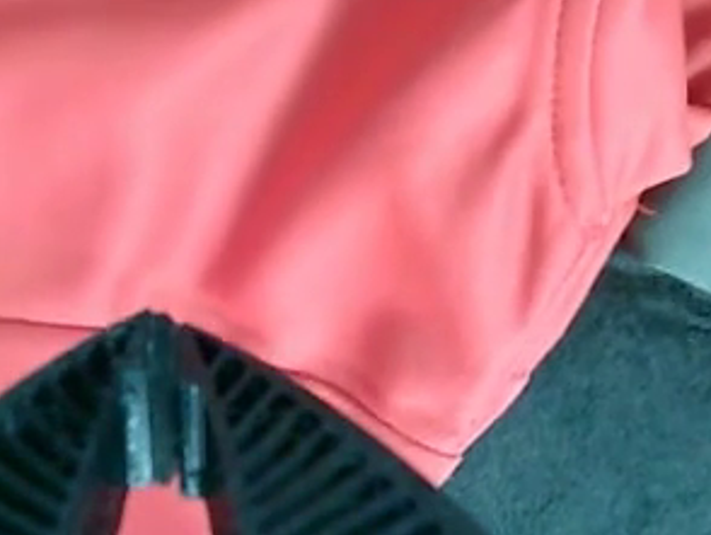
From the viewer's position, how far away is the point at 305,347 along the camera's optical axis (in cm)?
23.7

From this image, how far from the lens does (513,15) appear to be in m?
0.208

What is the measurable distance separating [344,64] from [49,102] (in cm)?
6.2

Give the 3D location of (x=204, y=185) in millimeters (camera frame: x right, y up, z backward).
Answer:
(-32, 17, -232)

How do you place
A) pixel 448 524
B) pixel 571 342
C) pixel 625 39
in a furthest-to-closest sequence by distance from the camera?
1. pixel 571 342
2. pixel 625 39
3. pixel 448 524

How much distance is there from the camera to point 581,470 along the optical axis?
27.9 centimetres

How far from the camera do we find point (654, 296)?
269mm

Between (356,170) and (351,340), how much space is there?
1.45 inches

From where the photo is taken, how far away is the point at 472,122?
0.704 ft

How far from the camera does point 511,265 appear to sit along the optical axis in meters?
0.221

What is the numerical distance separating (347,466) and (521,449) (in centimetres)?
17.5

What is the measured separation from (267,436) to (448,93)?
119 mm

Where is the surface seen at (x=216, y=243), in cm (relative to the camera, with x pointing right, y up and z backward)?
(-3.0, 0.5, -23.7)

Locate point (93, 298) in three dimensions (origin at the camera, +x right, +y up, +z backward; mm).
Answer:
(-56, -7, -234)

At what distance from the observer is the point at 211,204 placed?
234mm

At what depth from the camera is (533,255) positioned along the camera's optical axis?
22.0 centimetres

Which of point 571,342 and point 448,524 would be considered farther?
point 571,342

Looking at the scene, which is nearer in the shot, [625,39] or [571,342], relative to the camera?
[625,39]

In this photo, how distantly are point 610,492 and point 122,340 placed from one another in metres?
0.184

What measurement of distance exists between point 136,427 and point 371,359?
0.388 ft

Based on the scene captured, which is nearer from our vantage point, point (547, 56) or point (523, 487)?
point (547, 56)

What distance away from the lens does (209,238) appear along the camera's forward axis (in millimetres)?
236

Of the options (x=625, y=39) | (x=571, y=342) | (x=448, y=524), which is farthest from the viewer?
(x=571, y=342)
